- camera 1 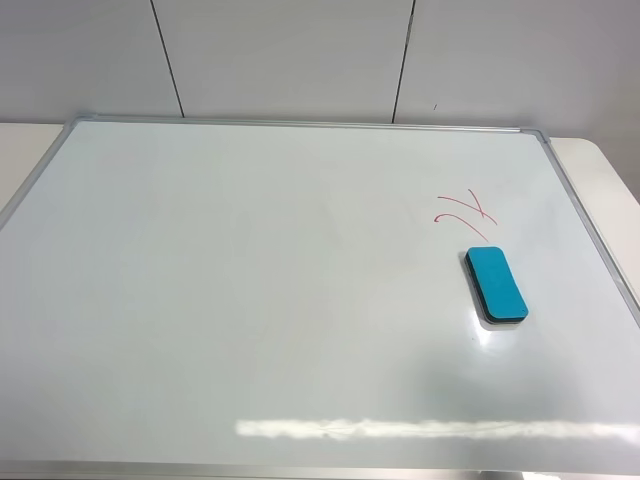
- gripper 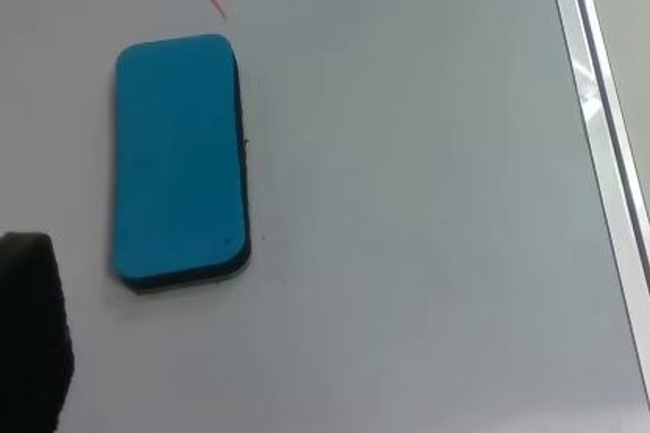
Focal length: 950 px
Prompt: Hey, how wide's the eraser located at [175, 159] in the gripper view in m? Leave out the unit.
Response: 0.054

